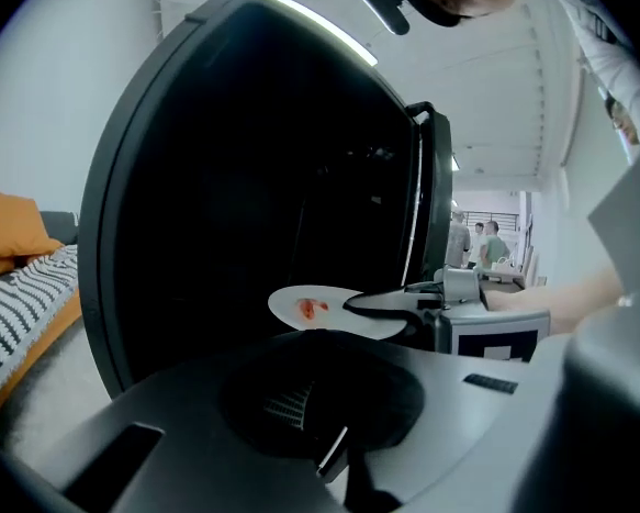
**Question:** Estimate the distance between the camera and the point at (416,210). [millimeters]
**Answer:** 230 mm.

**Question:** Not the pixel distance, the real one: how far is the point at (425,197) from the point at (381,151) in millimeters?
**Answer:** 111 mm.

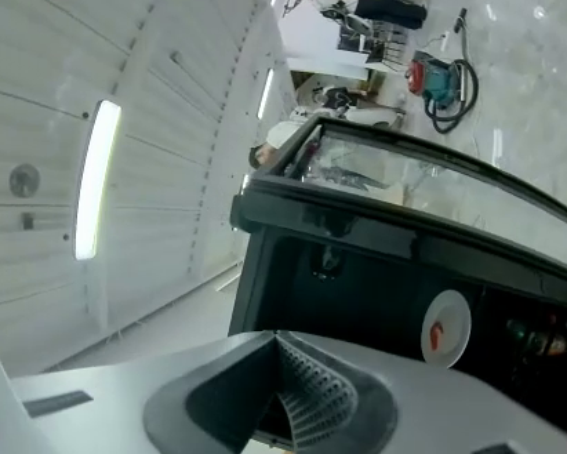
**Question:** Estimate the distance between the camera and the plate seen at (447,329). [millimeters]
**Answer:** 296 mm.

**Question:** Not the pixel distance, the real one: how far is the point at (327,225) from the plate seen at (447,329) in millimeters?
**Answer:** 335 mm.

